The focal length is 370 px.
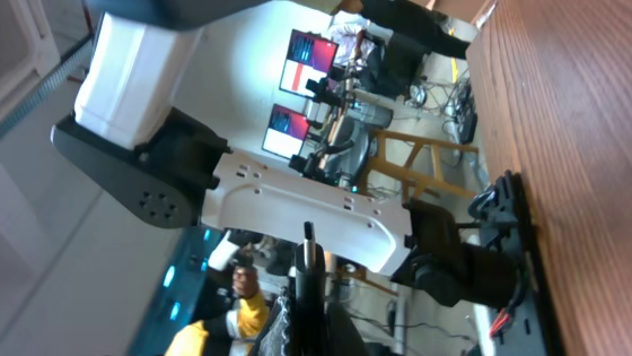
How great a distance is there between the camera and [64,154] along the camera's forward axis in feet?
0.96

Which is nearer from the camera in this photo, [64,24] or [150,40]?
[150,40]

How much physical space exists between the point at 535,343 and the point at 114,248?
13.336ft

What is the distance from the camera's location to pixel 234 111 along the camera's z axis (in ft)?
12.57

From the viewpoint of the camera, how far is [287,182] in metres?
0.35

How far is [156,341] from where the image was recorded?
369.5cm

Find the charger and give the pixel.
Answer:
(307,248)

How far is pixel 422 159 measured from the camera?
8.974 feet

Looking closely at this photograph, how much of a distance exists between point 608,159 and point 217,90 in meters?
3.75

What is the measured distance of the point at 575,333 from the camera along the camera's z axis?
32.6cm

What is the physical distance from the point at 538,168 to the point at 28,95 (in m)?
3.12

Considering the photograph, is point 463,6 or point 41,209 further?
point 41,209

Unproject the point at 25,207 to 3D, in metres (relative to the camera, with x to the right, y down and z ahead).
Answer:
(-2.424, 0.245, 3.064)

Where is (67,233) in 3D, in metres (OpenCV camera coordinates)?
(-2.431, 0.541, 3.583)

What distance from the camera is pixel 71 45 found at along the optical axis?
312.5 centimetres

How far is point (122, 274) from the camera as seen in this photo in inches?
143.64

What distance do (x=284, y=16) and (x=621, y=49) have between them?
336.3 centimetres
